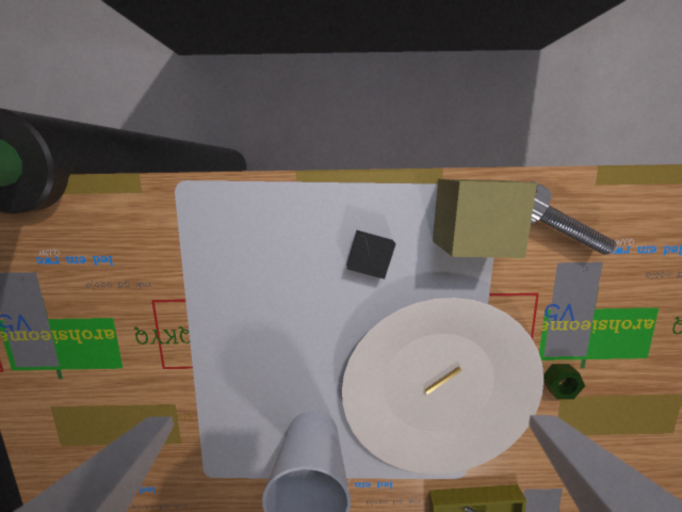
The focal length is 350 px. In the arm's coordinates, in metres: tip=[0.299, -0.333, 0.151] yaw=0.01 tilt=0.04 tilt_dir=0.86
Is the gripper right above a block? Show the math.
Block: pixel (370, 254)
Where the gripper would land: (341, 246)
Offset right in the image ≈ 0.027 m
Offset up in the image ≈ -0.004 m
Image right, in the arm's axes = (cos(yaw), sin(yaw)) = (cos(0.01), sin(0.01)) = (1.000, 0.010)
Image up, in the arm's axes = (-sin(yaw), cos(yaw)) = (-0.010, 1.000)
Move = offset right × image right + offset up × image up = 0.027 × (1.000, 0.010) + (-0.004) × (-0.010, 1.000) = (0.027, -0.004) m
Goal = tip + move = (0.299, -0.333) + (0.027, -0.004) = (0.326, -0.337) m
Distance to move = √(0.027² + (-0.004)²) = 0.027 m
Lined up (within 0.02 m)? 0.027 ≥ 0.02, so no
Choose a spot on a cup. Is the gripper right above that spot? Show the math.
Cup: pixel (313, 452)
Where the gripper would land: (341, 246)
Offset right in the image ≈ -0.030 m
Offset up in the image ≈ -0.180 m
Image right, in the arm's axes = (cos(yaw), sin(yaw)) = (cos(0.01), sin(0.01)) = (1.000, 0.010)
Image up, in the arm's axes = (-sin(yaw), cos(yaw)) = (-0.010, 1.000)
Move = offset right × image right + offset up × image up = -0.030 × (1.000, 0.010) + (-0.180) × (-0.010, 1.000) = (-0.028, -0.180) m
Goal = tip + move = (0.299, -0.333) + (-0.028, -0.180) = (0.271, -0.513) m
Distance to move = √((-0.028)² + (-0.180)²) = 0.182 m
Lined up (within 0.02 m)? 0.182 ≥ 0.02, so no
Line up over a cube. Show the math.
Cube: pixel (484, 218)
Where the gripper would land: (341, 246)
Offset right in the image ≈ 0.113 m
Offset up in the image ≈ 0.034 m
Image right, in the arm's axes = (cos(yaw), sin(yaw)) = (cos(0.01), sin(0.01)) = (1.000, 0.010)
Image up, in the arm's axes = (-sin(yaw), cos(yaw)) = (-0.010, 1.000)
Move = offset right × image right + offset up × image up = 0.113 × (1.000, 0.010) + 0.034 × (-0.010, 1.000) = (0.113, 0.035) m
Goal = tip + move = (0.299, -0.333) + (0.113, 0.035) = (0.412, -0.298) m
Distance to move = √(0.113² + 0.035²) = 0.118 m
Lined up before the move (within 0.02 m)? 0.118 ≥ 0.02, so no
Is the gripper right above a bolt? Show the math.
Bolt: pixel (568, 223)
Where the gripper would land: (341, 246)
Offset right in the image ≈ 0.204 m
Offset up in the image ≈ 0.022 m
Image right, in the arm's axes = (cos(yaw), sin(yaw)) = (cos(0.01), sin(0.01)) = (1.000, 0.010)
Image up, in the arm's axes = (-sin(yaw), cos(yaw)) = (-0.010, 1.000)
Move = offset right × image right + offset up × image up = 0.204 × (1.000, 0.010) + 0.022 × (-0.010, 1.000) = (0.204, 0.024) m
Goal = tip + move = (0.299, -0.333) + (0.204, 0.024) = (0.503, -0.309) m
Distance to move = √(0.204² + 0.024²) = 0.205 m
Lined up (within 0.02 m)? 0.205 ≥ 0.02, so no
